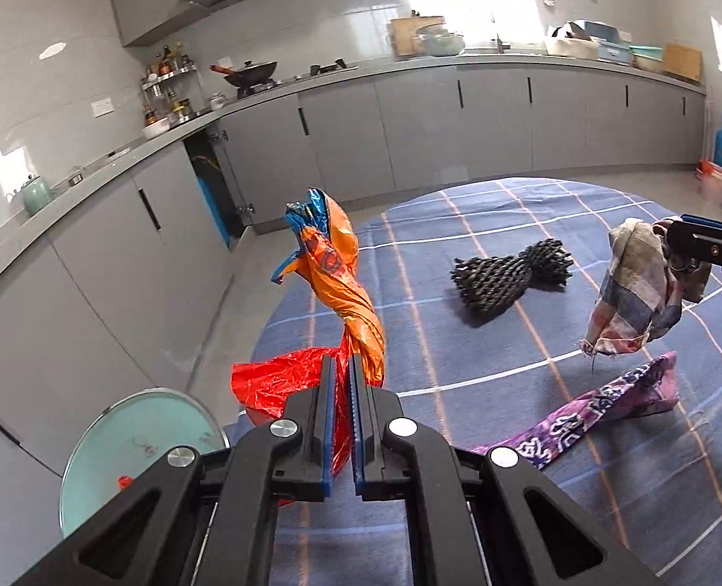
### Pick the nearer of the spot at pixel (427,161) and the spot at pixel (469,444).
The spot at pixel (469,444)

### Find the distance between the spot at pixel (608,367) and the camera. A rough figure will do.
20 centimetres

### Which is the more faraway one, the spot at pixel (446,384) or the spot at pixel (516,129)?
The spot at pixel (516,129)

### Depth of the spot at pixel (582,86) from the viewer? A rough figure will do.
135 centimetres

### Tell me how far into the scene the spot at pixel (412,26) sits, measured from the camera. A rough figure will do.
154 centimetres

